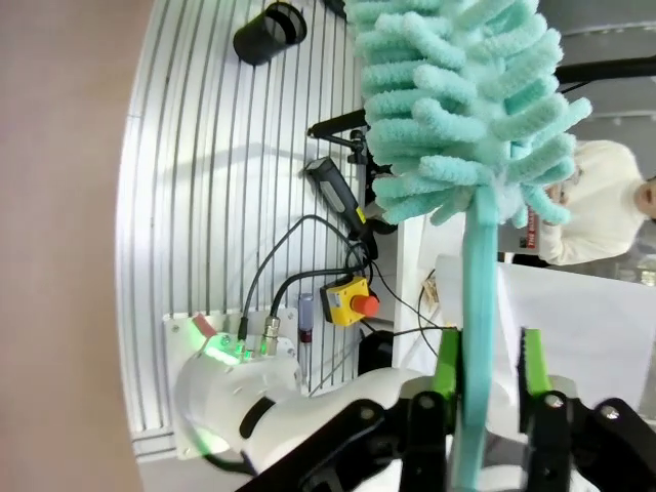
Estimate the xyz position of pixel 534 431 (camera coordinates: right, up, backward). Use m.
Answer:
(0.052, -0.044, -0.081)

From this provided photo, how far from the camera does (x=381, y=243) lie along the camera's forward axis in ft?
2.437

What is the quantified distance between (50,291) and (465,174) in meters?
0.350

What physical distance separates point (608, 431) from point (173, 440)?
0.509 m

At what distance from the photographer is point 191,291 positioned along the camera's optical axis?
485 mm

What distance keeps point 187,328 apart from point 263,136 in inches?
12.35

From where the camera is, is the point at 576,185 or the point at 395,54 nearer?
the point at 395,54

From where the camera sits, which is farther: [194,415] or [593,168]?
[593,168]

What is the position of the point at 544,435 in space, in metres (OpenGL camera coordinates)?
(0.054, -0.044, -0.078)

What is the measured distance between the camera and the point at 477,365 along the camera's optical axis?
0.387 ft

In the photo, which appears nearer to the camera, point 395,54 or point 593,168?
point 395,54

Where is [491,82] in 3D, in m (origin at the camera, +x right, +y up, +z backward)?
(0.060, 0.071, -0.123)

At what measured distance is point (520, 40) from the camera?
0.113 m

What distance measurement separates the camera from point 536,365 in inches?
4.21

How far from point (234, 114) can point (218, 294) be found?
0.887 ft

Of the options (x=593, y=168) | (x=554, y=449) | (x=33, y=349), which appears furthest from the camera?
(x=593, y=168)

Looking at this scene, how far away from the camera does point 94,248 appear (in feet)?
1.023

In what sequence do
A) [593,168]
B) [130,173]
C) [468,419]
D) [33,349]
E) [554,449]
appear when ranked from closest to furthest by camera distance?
1. [554,449]
2. [468,419]
3. [33,349]
4. [130,173]
5. [593,168]

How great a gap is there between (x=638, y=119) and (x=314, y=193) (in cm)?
264.8

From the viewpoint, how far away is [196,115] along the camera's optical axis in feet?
1.536

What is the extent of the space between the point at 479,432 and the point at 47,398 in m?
0.357

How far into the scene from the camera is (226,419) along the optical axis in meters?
0.384

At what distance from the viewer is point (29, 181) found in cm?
25.5
